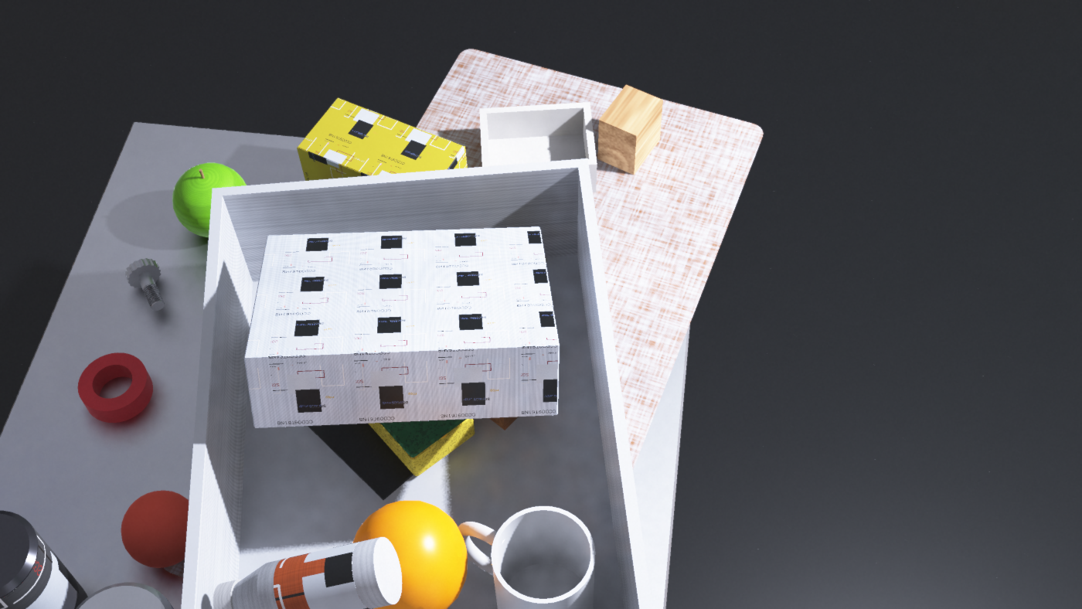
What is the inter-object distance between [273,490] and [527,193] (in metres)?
0.311

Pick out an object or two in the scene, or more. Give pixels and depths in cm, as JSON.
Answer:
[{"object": "bolt", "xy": [146, 280], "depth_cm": 109.1}]

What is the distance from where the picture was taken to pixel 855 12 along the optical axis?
2.300m

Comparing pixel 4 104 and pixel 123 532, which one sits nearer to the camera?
pixel 123 532

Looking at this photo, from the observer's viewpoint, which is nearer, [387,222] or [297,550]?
[297,550]

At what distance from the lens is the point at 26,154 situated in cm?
214.3

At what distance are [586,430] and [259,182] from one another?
0.396 metres

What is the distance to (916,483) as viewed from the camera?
176.9 centimetres

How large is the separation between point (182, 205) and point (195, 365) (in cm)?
14.2

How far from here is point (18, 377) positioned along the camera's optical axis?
6.212 ft

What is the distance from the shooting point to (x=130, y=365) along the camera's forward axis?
3.425 ft

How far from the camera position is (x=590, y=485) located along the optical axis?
992 millimetres

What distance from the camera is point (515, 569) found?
942 millimetres

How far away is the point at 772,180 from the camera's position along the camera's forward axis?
2082mm

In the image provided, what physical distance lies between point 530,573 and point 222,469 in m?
0.238

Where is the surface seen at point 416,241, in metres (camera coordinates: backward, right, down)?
(-0.972, -0.095, -0.048)

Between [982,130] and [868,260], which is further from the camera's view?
[982,130]

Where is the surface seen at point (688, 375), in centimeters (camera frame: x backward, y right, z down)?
(-187.5, 21.6, 10.4)
